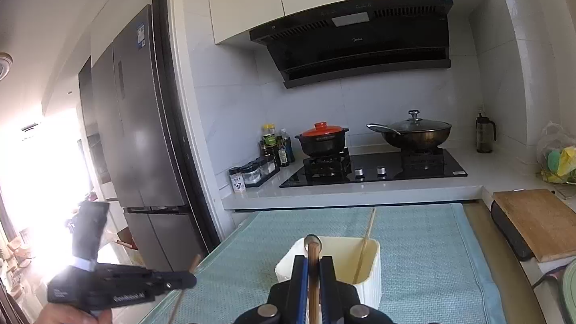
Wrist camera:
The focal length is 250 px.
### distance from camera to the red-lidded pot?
About 1039 mm.

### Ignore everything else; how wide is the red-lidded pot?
About 200 mm.

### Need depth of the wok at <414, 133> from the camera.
About 846 mm.

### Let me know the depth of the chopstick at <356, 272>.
About 426 mm.

